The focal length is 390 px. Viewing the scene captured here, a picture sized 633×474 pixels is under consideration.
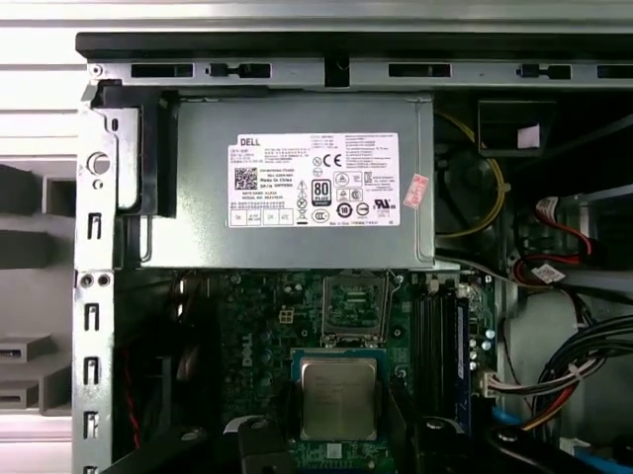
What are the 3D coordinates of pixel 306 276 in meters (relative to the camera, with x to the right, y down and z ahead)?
(-0.009, 0.028, 0.320)

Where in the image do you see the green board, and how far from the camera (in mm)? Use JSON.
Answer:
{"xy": [258, 337], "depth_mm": 317}

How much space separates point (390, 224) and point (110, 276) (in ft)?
0.40

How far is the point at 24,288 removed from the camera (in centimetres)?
32.5

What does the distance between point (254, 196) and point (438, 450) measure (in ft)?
0.41

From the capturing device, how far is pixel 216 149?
6.99 inches

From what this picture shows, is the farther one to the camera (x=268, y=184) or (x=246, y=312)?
(x=246, y=312)

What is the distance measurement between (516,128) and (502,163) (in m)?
0.16

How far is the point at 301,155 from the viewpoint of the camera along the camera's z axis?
0.583ft

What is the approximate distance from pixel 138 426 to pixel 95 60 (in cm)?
16.1

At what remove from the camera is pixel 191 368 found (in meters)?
0.24

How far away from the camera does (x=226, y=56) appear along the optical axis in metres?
0.17

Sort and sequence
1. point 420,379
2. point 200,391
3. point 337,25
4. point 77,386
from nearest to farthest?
1. point 77,386
2. point 200,391
3. point 420,379
4. point 337,25

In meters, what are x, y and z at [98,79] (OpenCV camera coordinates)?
(-0.096, -0.071, 0.169)

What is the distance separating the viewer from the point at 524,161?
0.30m

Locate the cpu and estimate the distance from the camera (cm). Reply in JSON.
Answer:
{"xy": [338, 397], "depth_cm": 15.2}

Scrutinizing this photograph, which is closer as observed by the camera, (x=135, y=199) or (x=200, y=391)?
(x=135, y=199)

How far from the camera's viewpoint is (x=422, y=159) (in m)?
0.18

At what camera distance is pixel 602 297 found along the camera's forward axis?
249 mm
